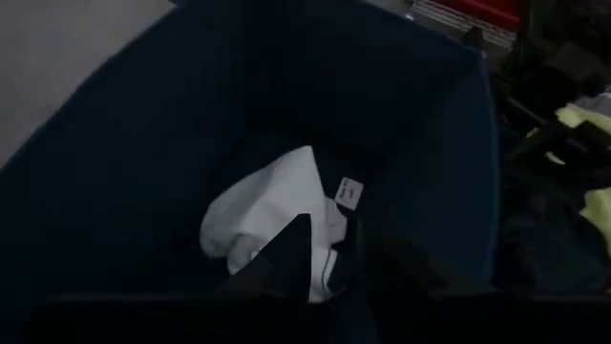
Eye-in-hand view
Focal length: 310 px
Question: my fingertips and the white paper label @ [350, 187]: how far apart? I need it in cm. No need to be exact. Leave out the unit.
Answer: 38

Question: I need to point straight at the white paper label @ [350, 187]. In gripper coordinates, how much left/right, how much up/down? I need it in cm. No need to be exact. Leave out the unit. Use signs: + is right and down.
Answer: [6, 13]

